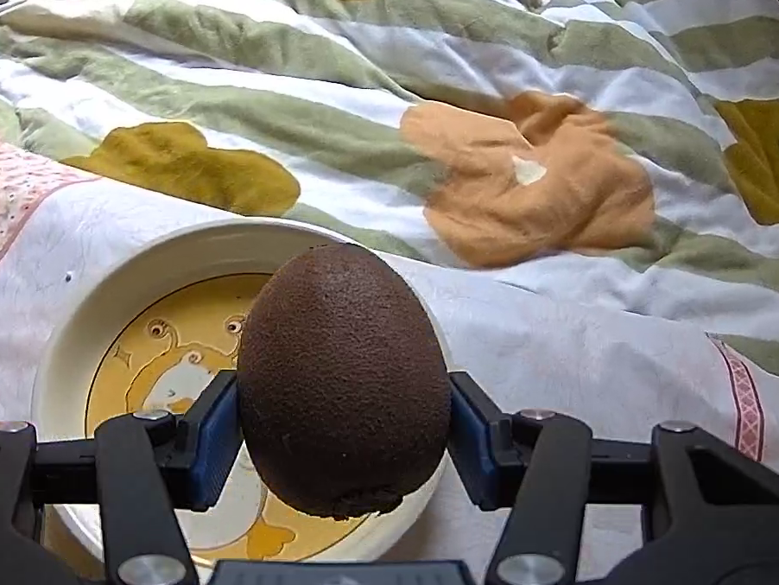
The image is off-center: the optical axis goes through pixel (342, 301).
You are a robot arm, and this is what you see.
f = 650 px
Taking the camera as the origin, where is the kiwi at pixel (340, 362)? Express it as x, y, z in m along x right, y down, z forward. (0.001, 0.024, 0.120)
